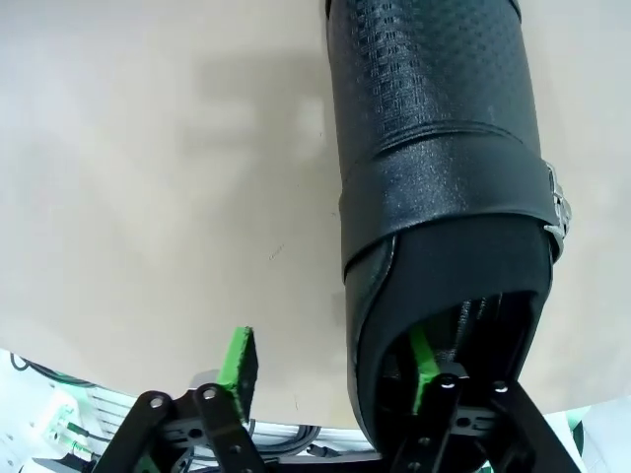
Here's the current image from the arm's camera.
[request] distance from the point at (512,262) to the point at (555,127) (inches)? Answer in a sentence.
[reply] My estimate is 4.8 inches.
[request] distance from the point at (310,213) to the point at (410,176) (inches)? Answer in a sentence.
[reply] My estimate is 3.4 inches.
[request] distance from the point at (138,459) to the point at (114,313) (inches)? Answer in a sentence.
[reply] My estimate is 5.7 inches.
[request] Which would the camera see as farther away: the point at (310,213) or the point at (410,176)? Answer in a sentence.
[reply] That's the point at (310,213).
